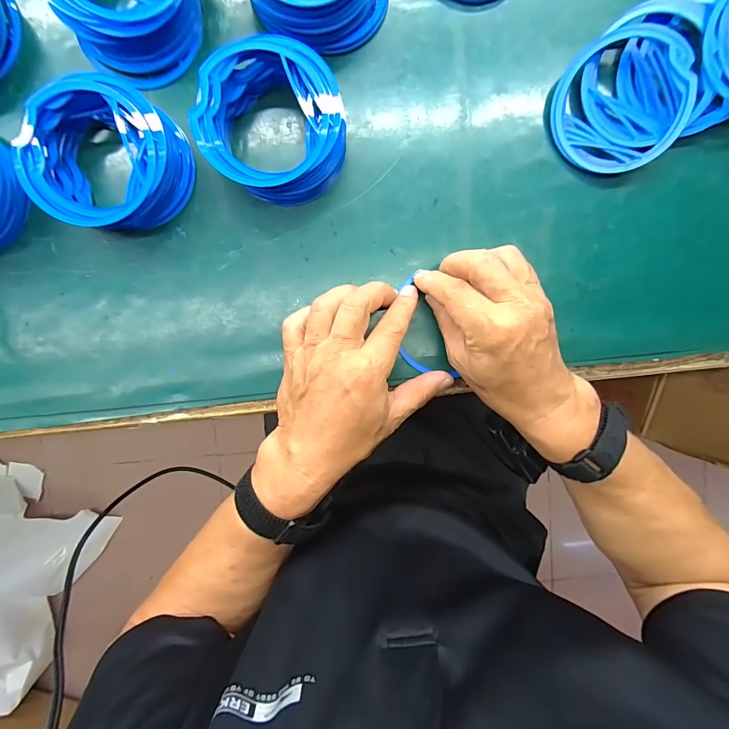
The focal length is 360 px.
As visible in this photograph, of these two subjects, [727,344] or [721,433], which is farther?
[721,433]

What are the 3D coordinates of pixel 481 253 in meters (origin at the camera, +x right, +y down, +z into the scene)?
(0.078, -0.074, 0.245)

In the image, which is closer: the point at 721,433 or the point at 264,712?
the point at 264,712

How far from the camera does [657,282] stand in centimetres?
30.9

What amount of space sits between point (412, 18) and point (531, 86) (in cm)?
10.8

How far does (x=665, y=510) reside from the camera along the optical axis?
0.271 metres

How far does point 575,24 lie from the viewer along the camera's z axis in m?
0.288

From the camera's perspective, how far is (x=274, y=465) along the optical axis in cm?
27.1

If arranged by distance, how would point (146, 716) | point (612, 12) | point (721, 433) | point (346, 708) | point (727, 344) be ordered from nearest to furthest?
point (346, 708) < point (146, 716) < point (612, 12) < point (727, 344) < point (721, 433)

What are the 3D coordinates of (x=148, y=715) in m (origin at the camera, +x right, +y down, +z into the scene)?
(-0.121, 0.196, 0.204)

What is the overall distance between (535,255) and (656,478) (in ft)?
0.633

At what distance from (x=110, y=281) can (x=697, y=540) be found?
490 mm

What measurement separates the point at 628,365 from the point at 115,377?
42.9cm

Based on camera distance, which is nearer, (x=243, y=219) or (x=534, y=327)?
(x=534, y=327)

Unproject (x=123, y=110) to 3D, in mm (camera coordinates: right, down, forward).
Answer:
(-168, -177, 254)

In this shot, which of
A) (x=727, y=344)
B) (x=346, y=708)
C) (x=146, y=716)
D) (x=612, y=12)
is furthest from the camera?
(x=727, y=344)

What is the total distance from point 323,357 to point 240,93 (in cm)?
20.4

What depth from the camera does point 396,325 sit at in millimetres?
269

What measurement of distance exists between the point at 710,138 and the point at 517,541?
0.440 m

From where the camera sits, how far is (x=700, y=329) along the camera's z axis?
31.5cm

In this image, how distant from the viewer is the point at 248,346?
0.299m

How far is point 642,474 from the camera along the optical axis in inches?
10.62

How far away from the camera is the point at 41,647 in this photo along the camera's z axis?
983 mm
